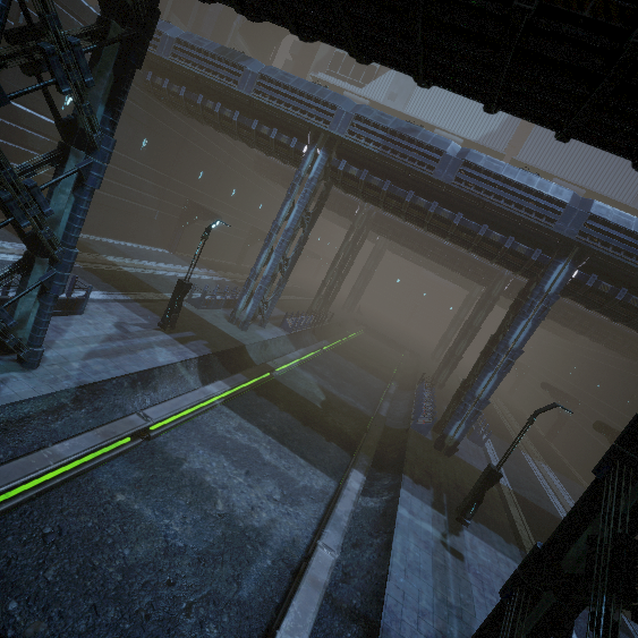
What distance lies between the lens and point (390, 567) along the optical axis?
9643 mm

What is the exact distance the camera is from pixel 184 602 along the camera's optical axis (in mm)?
7479

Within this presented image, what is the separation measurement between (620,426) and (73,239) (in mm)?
36235

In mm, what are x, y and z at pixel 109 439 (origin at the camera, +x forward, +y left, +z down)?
(9673, 5636, 3232)

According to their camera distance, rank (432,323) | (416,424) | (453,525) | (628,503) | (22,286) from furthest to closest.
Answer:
(432,323) → (416,424) → (453,525) → (22,286) → (628,503)

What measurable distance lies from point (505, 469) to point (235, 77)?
2760 centimetres

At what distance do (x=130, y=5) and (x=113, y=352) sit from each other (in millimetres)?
10021

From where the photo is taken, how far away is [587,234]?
1623 centimetres

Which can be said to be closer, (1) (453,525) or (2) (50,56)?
(2) (50,56)

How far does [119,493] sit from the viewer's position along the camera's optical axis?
9.15 m

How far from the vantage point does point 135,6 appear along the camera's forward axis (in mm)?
8206

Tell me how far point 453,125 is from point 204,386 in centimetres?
4120

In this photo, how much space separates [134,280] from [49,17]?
15.7 m

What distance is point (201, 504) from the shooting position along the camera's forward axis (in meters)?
10.0

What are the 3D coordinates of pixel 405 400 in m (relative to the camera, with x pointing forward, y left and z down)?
(27.13, -6.48, 6.16)

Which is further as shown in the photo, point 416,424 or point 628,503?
point 416,424

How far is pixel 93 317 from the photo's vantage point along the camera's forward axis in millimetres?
14703

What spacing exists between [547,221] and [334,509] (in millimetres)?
15495

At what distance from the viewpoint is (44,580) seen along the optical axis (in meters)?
6.70

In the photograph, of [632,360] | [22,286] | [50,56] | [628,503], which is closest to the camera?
[628,503]

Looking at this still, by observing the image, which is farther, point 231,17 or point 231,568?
point 231,17

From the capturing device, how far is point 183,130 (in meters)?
27.9

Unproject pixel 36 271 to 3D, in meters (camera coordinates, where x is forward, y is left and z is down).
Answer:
(9.84, 7.60, -1.27)
